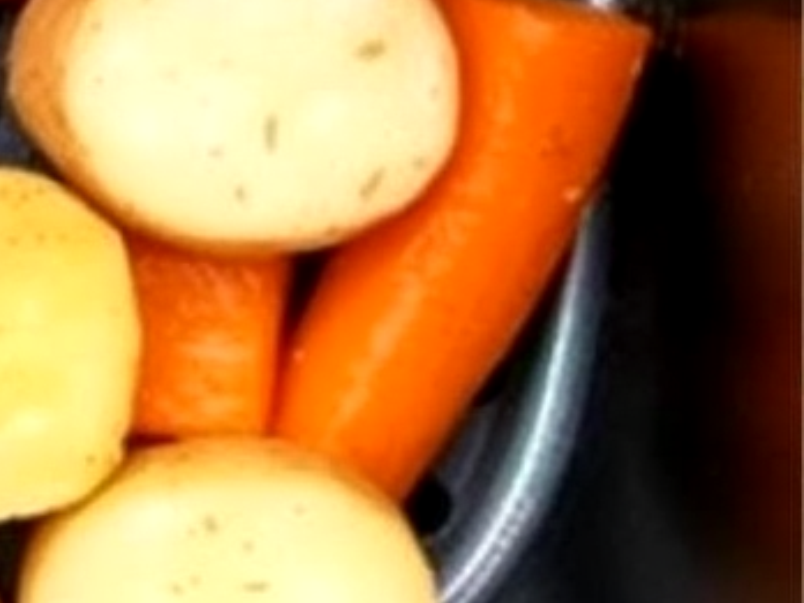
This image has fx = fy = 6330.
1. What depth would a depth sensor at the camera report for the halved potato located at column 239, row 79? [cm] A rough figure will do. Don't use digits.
Sixty-six centimetres
